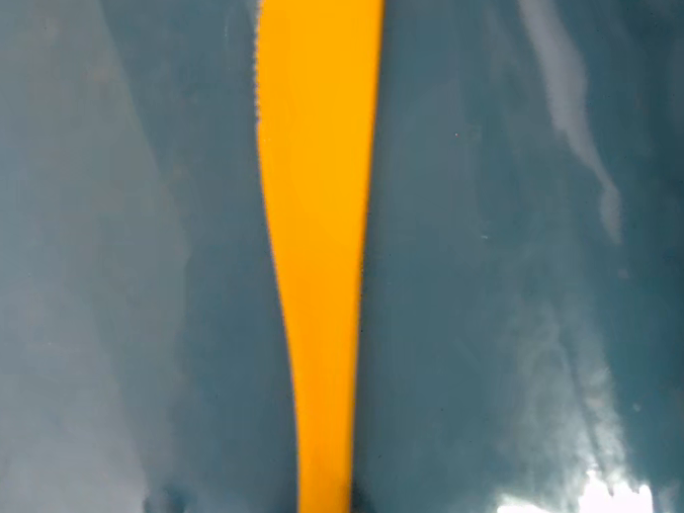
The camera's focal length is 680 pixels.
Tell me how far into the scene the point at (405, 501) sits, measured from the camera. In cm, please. ~9.4 cm
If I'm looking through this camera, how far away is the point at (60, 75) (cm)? ~7.9 cm
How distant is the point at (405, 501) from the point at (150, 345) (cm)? ~3.9 cm
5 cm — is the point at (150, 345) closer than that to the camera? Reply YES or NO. NO
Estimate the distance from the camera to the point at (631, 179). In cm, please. ~7.8 cm
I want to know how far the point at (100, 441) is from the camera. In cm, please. ~9.3 cm
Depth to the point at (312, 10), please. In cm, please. ~7.4 cm
